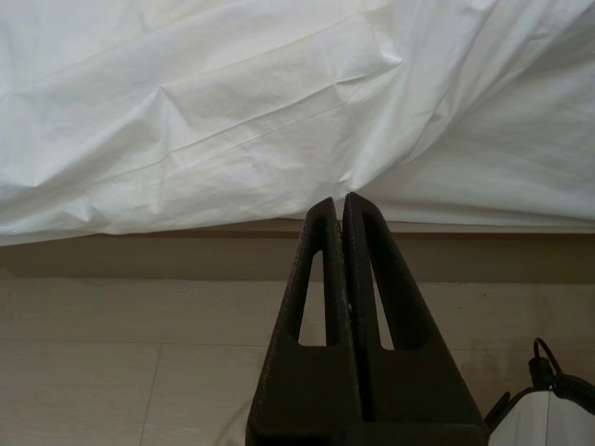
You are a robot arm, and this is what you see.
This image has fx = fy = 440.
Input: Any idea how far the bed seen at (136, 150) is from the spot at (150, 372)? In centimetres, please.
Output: 56.2 centimetres
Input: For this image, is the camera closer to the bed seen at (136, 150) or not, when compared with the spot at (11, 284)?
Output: yes
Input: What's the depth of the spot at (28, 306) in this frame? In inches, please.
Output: 34.9 inches
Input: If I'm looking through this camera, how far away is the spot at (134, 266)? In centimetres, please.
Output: 87.5 centimetres
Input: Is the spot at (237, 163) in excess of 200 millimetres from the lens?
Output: yes
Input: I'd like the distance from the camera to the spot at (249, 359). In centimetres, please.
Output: 80.1 centimetres
